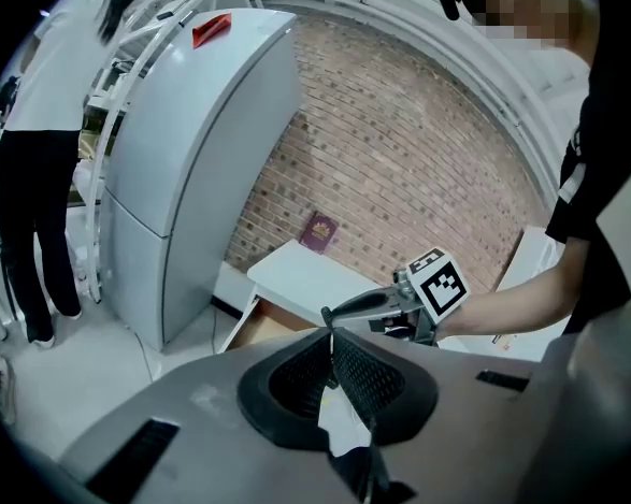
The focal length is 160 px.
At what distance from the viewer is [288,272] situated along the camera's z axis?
0.577 m

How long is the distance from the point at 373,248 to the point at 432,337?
2.807ft

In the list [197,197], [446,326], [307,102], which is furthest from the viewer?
[307,102]

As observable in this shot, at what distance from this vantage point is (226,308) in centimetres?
108.8

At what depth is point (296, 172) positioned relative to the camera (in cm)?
90.1

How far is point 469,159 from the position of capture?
77.9 cm

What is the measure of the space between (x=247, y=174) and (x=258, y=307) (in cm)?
63.0

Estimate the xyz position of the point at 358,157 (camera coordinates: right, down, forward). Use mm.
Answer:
(247, -560, 855)

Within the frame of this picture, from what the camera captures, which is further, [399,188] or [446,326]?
[399,188]

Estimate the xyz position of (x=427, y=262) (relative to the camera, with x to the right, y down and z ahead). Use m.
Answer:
(0.150, 0.015, 0.190)

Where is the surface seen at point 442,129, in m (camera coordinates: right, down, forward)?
(0.843, -0.837, 0.749)

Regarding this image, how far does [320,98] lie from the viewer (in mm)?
769

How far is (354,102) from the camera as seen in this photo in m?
0.763

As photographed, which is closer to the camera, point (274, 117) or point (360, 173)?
point (274, 117)

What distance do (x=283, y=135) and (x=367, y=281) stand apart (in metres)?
1.034

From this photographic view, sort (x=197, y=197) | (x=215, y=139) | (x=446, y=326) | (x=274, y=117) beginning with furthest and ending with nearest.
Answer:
(x=274, y=117), (x=197, y=197), (x=215, y=139), (x=446, y=326)

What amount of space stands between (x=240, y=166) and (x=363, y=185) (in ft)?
2.202

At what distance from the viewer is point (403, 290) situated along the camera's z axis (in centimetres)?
20.6

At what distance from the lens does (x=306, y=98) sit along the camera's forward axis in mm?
774

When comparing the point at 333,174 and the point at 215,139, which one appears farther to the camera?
the point at 333,174

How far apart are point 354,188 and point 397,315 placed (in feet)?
2.822

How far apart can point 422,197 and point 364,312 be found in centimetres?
100.7

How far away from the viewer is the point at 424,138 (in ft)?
2.569
